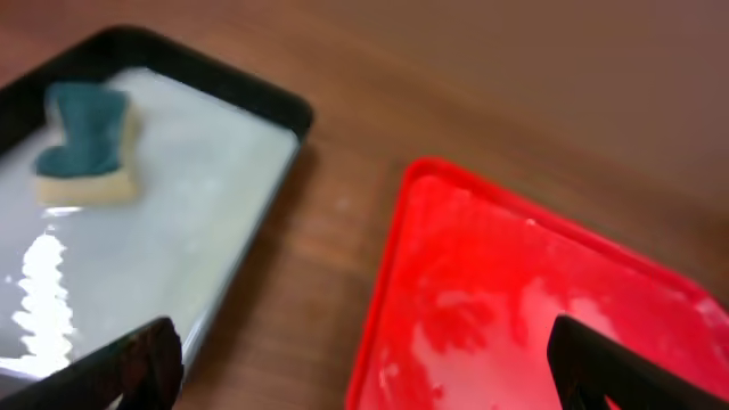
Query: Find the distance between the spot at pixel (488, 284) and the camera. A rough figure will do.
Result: About 332 millimetres from the camera.
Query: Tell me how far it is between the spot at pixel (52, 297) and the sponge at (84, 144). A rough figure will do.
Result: That's roughly 100 millimetres.
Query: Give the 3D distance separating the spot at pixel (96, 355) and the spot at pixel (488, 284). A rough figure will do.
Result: Straight line: 311 millimetres.
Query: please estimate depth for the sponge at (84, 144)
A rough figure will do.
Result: It's about 243 millimetres away.
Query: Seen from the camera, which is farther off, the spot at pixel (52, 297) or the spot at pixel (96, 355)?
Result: I'd go with the spot at pixel (52, 297).
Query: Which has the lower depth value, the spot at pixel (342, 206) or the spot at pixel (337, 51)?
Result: Pretty sure it's the spot at pixel (342, 206).
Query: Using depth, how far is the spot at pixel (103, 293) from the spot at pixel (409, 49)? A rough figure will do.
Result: About 478 millimetres, straight-line.
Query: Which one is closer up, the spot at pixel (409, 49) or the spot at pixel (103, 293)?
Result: Pretty sure it's the spot at pixel (103, 293).
